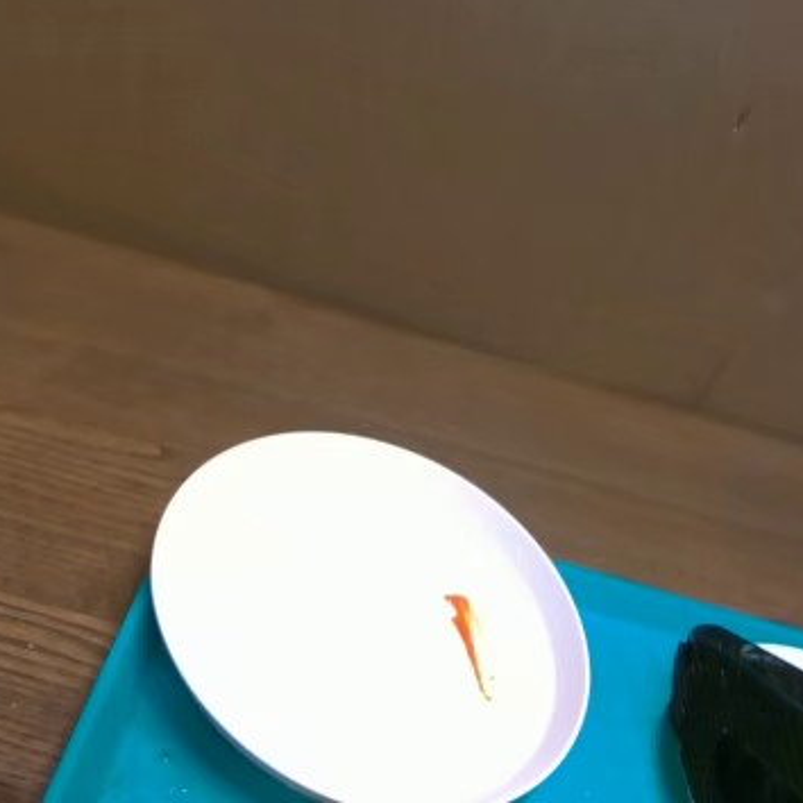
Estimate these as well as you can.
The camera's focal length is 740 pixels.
from the camera's view, the white plate at 323,541 is, relative to the tray at 150,754, on the right.
Sliding the white plate at 323,541 over to the tray at 150,754 would move it in the image in this vertical direction: down.
